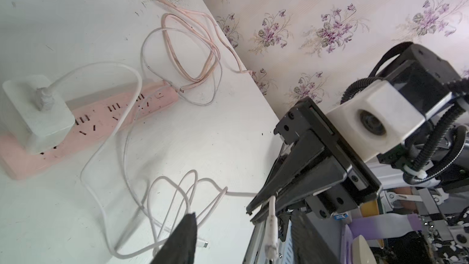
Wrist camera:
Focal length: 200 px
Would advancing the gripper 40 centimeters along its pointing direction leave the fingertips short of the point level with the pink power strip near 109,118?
nope
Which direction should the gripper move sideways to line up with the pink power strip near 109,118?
left
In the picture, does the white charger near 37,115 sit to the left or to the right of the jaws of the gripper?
left
